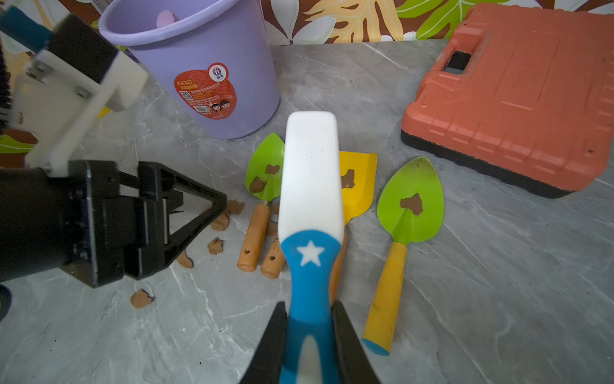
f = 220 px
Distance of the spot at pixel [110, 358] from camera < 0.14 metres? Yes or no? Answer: No
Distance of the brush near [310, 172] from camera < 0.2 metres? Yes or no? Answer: Yes
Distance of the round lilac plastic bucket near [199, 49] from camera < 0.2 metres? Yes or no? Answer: No
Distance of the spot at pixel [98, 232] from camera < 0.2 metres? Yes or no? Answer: Yes
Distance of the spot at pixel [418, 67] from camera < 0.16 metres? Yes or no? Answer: No
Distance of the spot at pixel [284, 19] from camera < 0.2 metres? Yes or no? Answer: No
